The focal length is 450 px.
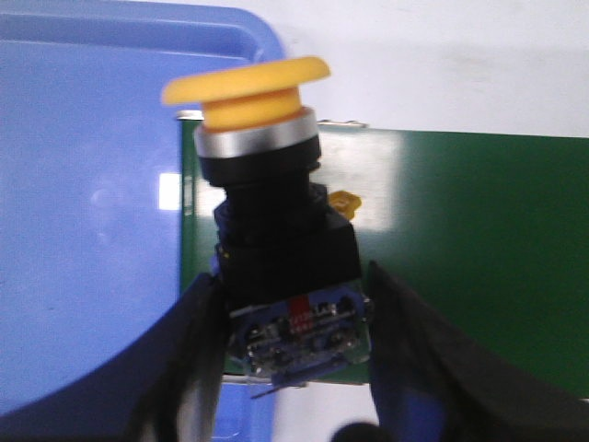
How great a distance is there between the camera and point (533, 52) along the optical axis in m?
0.32

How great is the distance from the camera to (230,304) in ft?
0.31

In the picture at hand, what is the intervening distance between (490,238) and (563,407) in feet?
0.68

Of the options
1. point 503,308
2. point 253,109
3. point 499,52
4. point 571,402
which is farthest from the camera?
point 499,52

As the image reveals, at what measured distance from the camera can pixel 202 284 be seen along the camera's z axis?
0.11 meters

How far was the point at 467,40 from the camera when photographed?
0.32 m

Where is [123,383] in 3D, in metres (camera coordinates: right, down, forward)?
(-0.025, 0.026, 0.067)

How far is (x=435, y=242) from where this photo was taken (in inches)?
10.06

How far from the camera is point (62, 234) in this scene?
0.33 meters

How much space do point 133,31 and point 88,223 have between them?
13.7 cm

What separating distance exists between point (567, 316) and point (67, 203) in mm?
330

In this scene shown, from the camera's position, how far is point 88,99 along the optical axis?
0.33 meters

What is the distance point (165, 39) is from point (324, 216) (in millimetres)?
250

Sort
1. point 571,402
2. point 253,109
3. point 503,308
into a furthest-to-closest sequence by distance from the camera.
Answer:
point 503,308, point 253,109, point 571,402

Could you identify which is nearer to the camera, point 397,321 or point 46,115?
point 397,321

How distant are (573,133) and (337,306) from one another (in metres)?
0.29

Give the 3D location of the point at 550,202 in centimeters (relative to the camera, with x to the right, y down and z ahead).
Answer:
(14.1, 0.0, 25.2)

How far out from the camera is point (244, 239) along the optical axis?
0.11 meters

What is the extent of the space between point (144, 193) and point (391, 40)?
206mm

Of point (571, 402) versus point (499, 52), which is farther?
point (499, 52)

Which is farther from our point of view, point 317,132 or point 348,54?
point 348,54

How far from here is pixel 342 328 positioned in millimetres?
97

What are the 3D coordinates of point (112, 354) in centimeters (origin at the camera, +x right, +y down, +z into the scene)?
(-13.3, 11.1, 33.3)
